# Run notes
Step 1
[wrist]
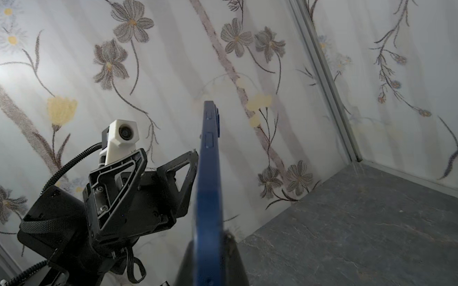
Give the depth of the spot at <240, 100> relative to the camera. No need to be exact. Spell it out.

seventy-two centimetres

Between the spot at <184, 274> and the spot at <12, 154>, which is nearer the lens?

the spot at <184, 274>

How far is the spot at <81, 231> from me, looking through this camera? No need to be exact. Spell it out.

twenty-nine centimetres

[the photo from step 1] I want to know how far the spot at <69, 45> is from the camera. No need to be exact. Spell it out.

fifty-five centimetres

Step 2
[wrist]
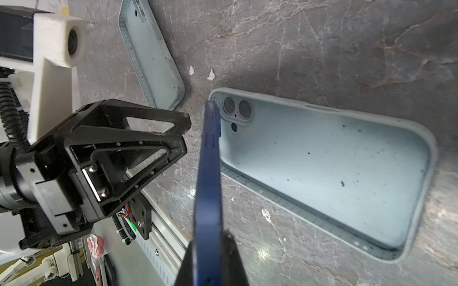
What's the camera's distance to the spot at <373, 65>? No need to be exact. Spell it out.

thirteen centimetres

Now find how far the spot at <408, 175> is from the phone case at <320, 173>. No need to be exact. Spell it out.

five centimetres

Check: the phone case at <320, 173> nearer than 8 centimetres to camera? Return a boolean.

false

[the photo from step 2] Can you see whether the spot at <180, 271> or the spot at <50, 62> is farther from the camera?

the spot at <50, 62>

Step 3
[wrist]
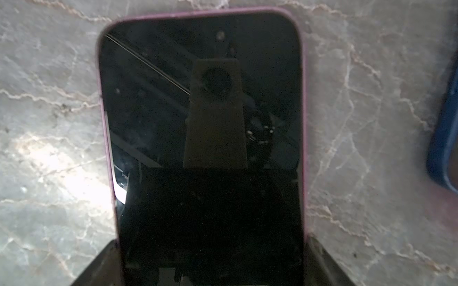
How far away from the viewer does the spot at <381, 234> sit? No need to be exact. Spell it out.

eleven centimetres

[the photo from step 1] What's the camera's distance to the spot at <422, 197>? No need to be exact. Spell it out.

sixty centimetres

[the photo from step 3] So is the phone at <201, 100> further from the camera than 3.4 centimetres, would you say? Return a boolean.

true

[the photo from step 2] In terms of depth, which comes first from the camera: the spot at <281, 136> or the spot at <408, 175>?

the spot at <408, 175>

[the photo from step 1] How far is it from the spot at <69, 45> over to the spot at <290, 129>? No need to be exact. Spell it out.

sixty-seven centimetres

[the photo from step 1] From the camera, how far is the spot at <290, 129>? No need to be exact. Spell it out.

seventy-nine centimetres

